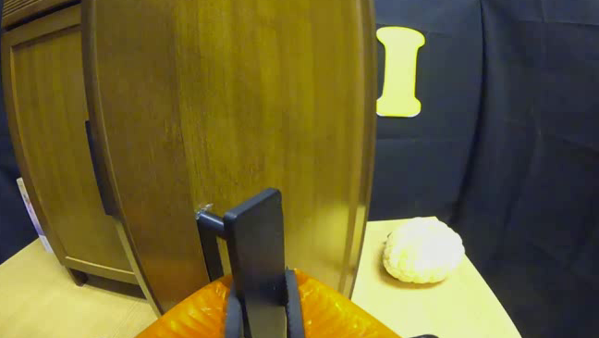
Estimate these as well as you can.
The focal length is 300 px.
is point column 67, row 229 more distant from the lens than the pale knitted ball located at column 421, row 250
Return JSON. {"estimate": false}
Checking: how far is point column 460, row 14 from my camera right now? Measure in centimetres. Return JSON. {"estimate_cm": 84.7}
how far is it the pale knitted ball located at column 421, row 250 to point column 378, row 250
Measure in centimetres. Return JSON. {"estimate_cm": 18.4}
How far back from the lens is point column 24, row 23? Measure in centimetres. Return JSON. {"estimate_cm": 24.6}
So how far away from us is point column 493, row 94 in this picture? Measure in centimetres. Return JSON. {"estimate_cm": 91.5}
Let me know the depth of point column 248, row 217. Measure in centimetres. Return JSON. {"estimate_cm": 11.2}
